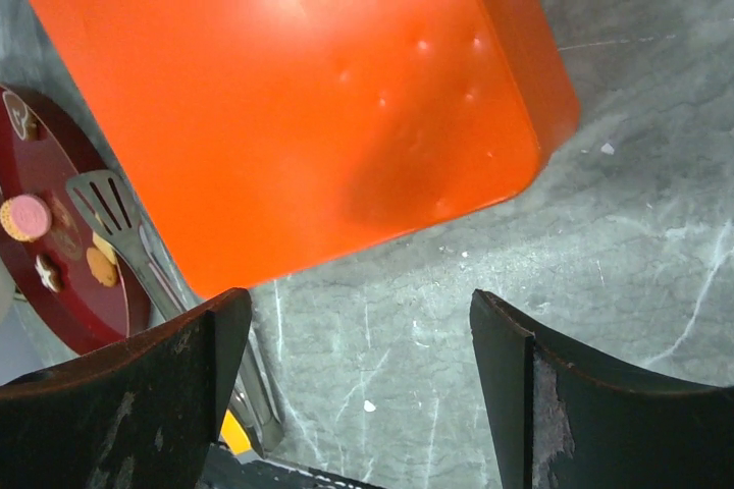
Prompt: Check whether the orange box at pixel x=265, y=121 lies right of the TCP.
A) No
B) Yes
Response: A

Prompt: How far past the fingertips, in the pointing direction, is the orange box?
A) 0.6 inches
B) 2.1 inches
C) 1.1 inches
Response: B

